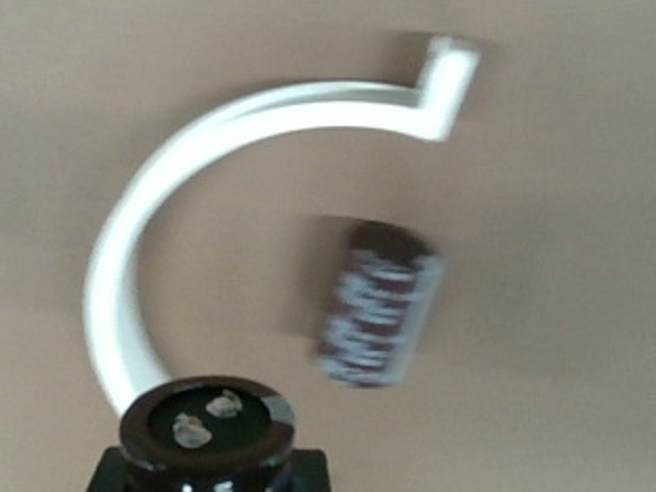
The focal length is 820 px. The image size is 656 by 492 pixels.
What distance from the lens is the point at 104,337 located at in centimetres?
26.8

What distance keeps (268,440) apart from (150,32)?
0.149 m

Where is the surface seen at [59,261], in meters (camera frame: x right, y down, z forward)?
(-0.095, 0.006, 0.283)

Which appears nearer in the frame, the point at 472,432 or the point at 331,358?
the point at 331,358

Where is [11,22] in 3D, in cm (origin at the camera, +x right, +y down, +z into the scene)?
(-9.8, -6.9, 24.2)

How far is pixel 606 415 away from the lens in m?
0.303

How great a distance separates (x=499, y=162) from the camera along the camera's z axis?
25.7 centimetres

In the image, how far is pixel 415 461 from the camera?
319 millimetres

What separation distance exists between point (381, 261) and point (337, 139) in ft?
0.136

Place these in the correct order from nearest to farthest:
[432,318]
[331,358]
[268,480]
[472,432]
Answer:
[268,480]
[331,358]
[432,318]
[472,432]

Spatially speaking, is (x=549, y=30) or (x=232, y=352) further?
(x=232, y=352)

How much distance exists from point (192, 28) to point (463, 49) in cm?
8.1

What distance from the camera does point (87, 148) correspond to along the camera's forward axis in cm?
26.1

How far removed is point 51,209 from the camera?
273 millimetres

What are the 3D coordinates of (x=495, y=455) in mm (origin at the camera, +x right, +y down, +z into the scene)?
(62, 78, 315)

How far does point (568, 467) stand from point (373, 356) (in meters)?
0.106

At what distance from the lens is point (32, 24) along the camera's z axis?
0.242 metres

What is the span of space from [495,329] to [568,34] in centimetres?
10.3

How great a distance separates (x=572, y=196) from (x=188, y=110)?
0.124 m

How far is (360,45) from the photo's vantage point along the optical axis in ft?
0.791

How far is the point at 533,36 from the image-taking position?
9.36 inches

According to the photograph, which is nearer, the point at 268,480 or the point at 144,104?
the point at 268,480

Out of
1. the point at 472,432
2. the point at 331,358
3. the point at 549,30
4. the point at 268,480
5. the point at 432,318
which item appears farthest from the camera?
the point at 472,432
